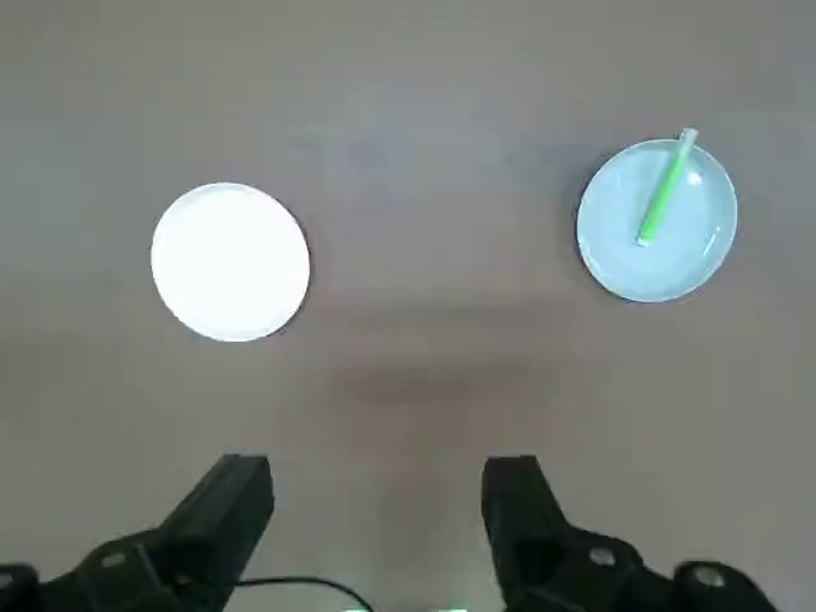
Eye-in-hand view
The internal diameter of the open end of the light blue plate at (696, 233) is 17.1 cm.
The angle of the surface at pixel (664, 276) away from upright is 82°.
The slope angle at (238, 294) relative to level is 1°.
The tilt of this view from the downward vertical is 9°.
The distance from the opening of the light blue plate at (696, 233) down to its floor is 1.1 cm.
